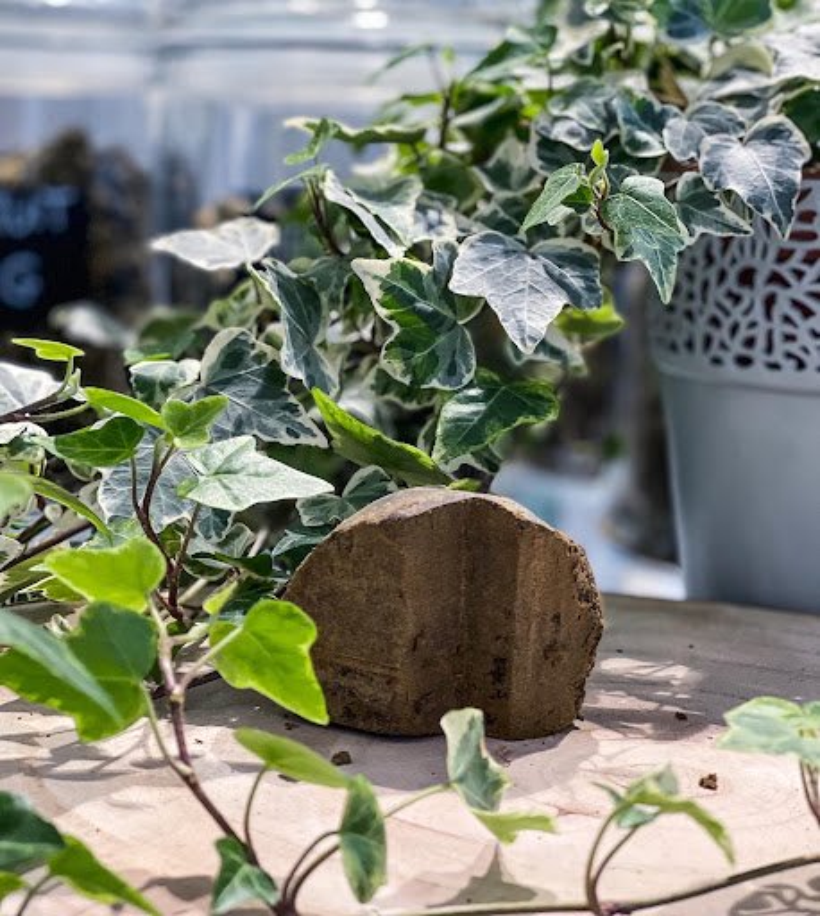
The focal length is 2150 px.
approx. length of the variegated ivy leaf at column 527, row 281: 1.7 inches
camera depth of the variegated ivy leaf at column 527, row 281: 23.9 inches
